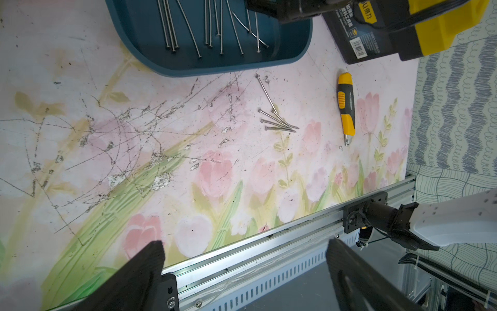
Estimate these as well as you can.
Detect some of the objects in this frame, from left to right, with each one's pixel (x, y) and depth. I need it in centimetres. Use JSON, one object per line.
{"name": "dark blue tray", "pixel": [137, 23], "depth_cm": 20.8}
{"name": "yellow black utility knife", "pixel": [345, 94], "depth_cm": 37.4}

